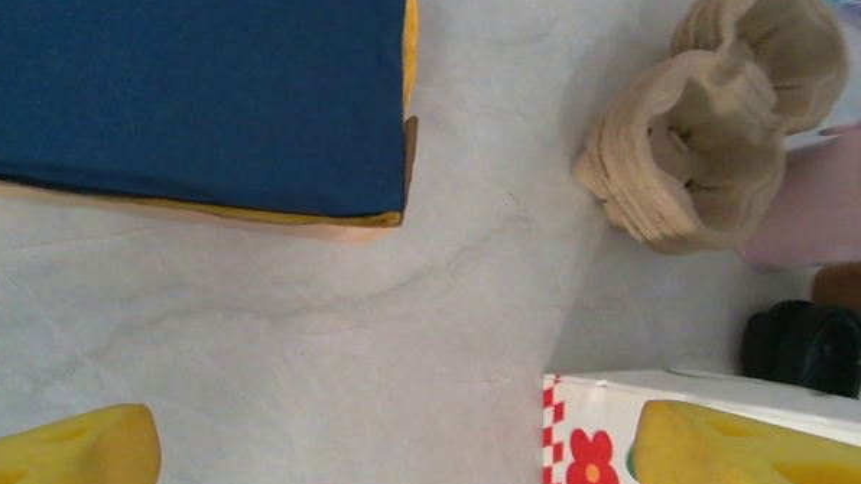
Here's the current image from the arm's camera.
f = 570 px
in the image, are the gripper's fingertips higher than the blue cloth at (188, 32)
no
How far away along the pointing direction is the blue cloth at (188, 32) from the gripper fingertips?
about 21.6 cm
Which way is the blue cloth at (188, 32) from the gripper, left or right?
left
